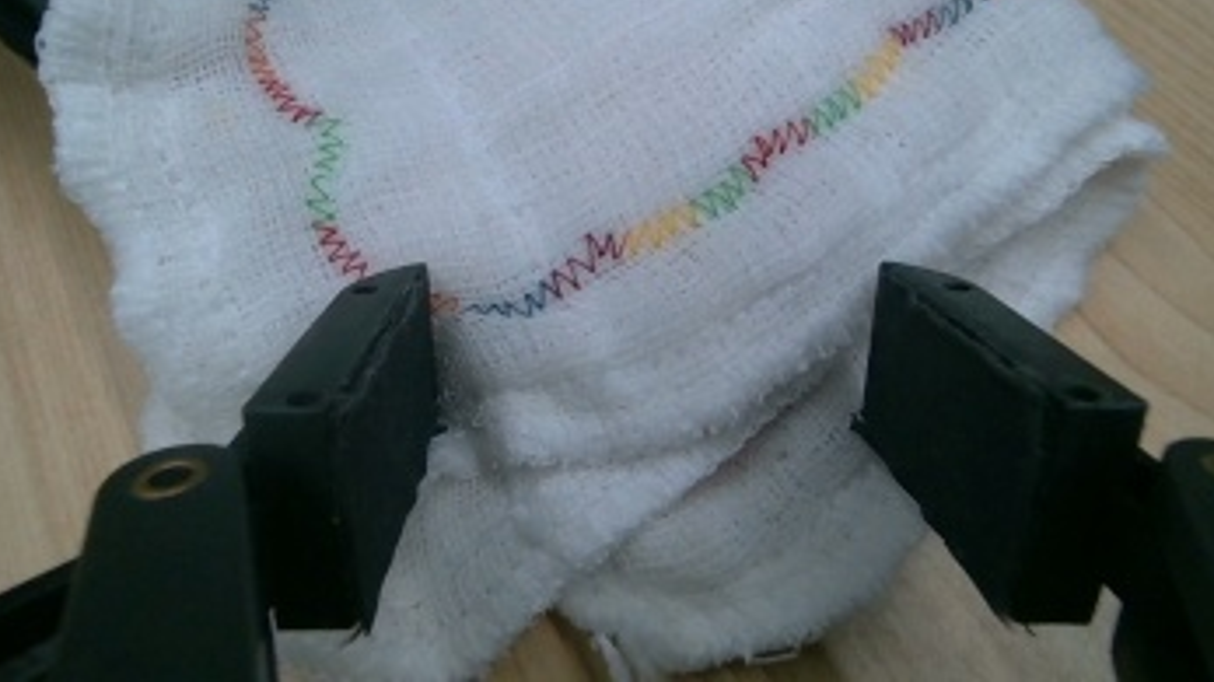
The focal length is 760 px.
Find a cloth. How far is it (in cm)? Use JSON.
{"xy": [617, 106], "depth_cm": 9.3}
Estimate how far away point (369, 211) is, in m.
0.090
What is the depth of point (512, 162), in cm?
9.1
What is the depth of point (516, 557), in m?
0.082
